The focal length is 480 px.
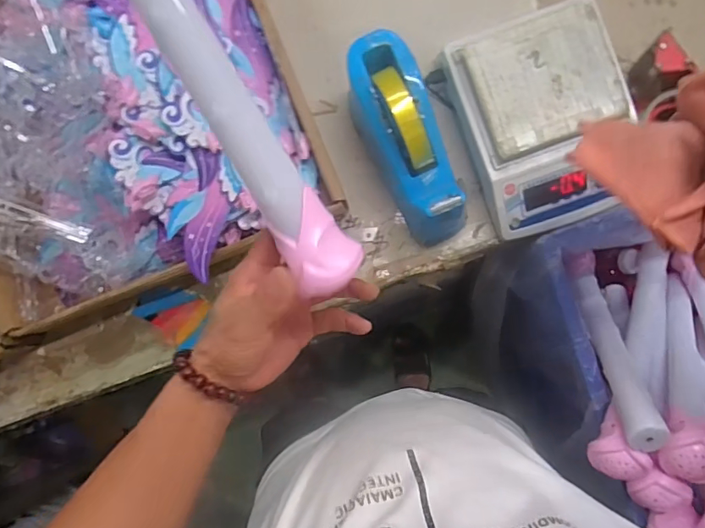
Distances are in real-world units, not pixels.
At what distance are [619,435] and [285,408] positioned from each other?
3.180 ft

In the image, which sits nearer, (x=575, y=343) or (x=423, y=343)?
(x=575, y=343)

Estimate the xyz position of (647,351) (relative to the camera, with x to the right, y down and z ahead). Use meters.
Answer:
(0.323, 0.095, 0.481)

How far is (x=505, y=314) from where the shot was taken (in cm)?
60.5

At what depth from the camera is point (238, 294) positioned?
0.33 metres

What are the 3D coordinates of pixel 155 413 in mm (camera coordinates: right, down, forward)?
(-127, 100, 332)

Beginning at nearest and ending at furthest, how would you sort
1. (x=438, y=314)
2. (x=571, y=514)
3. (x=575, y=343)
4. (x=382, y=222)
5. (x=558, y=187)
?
(x=571, y=514) → (x=575, y=343) → (x=558, y=187) → (x=382, y=222) → (x=438, y=314)

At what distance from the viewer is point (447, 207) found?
46.2cm

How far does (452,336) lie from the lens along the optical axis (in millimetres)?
1298

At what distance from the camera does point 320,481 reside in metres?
0.34

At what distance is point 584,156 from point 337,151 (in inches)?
12.26

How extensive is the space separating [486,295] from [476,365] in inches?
7.45

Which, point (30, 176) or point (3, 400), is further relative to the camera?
point (3, 400)

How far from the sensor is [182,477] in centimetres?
32.8

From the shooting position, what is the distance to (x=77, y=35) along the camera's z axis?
1.819 feet

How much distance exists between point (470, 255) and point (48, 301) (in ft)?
1.58

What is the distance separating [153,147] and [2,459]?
2.447ft

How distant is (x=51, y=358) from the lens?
0.61m

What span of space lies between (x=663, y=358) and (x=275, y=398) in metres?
0.95

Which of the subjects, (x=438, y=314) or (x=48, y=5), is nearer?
(x=48, y=5)

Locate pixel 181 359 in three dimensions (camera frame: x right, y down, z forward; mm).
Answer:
(-112, 65, 339)

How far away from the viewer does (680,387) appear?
1.453 ft

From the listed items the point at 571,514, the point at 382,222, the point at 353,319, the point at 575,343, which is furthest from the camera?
the point at 382,222
